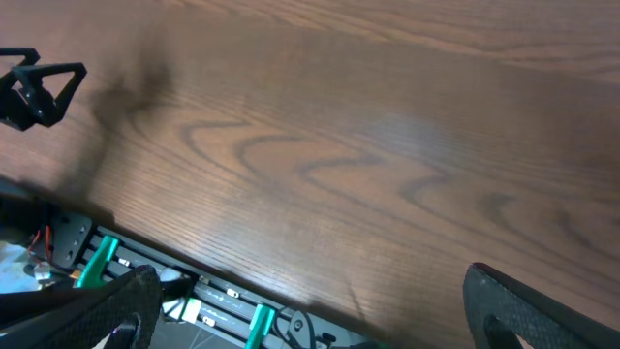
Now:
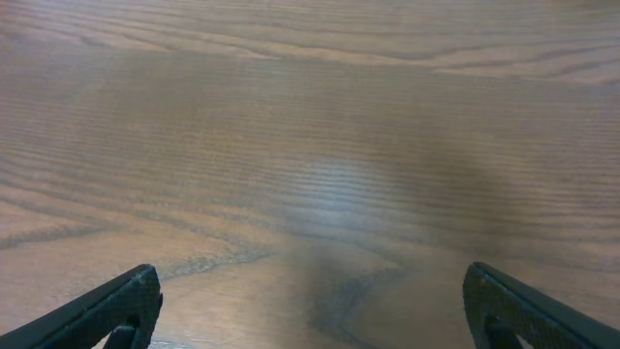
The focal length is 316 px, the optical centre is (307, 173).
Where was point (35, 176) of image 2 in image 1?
[264, 107]
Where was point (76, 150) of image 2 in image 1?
[281, 94]
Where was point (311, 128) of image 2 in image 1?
[411, 95]
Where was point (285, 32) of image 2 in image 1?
[403, 20]
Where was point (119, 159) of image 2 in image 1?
[304, 102]
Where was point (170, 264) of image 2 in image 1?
[333, 159]
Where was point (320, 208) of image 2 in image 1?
[409, 143]
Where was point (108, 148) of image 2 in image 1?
[298, 95]
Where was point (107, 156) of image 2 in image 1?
[298, 100]
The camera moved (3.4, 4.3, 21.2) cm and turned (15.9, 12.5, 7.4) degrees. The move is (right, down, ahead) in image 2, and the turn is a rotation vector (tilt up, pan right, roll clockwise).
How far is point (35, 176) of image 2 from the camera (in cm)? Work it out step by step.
Match in image 1: (264, 107)
Lens distortion: small
Without the rotation = (264, 107) rotated by (-15.9, -12.5, -7.4) degrees = (189, 206)
Disparity in x = 189 - 35 = 154 px
Pixels from centre = 189 - 307 = -118 px
Depth = (focal length * move right - pixels from centre * move ahead) / disparity = (316 * 3.4 - (-118) * 21.2) / 154 = (1074.4 - (-2501.6)) / 154 = 3576 / 154 = 23.2 cm
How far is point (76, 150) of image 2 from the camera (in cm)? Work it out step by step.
Match in image 1: (281, 94)
Lens distortion: small
Without the rotation = (281, 94) rotated by (-15.9, -12.5, -7.4) degrees = (206, 190)
Disparity in x = 206 - 76 = 130 px
Pixels from centre = 206 - 307 = -101 px
Depth = (focal length * move right - pixels from centre * move ahead) / disparity = (316 * 3.4 - (-101) * 21.2) / 130 = (1074.4 - (-2141.2)) / 130 = 3215.6 / 130 = 24.7 cm
